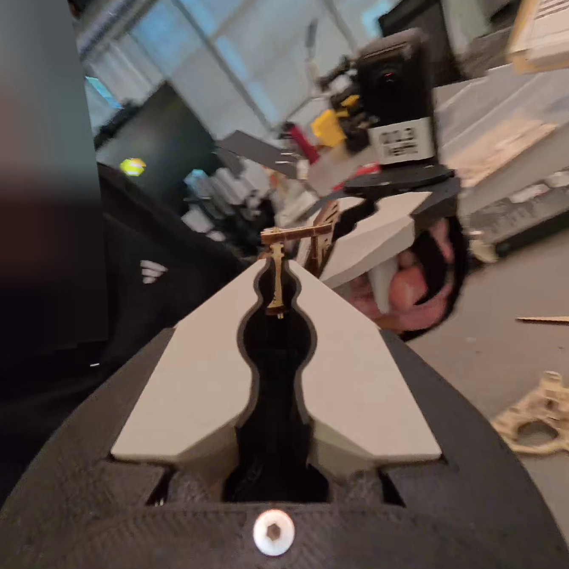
i need the depth for the point at column 261, row 97 About 491 cm.
How much further away from here is the point at column 108, row 426 than the point at column 462, row 559? About 2 cm.
State how much farther from the camera the point at column 292, row 462 is than the point at column 165, row 527. About 30 cm.
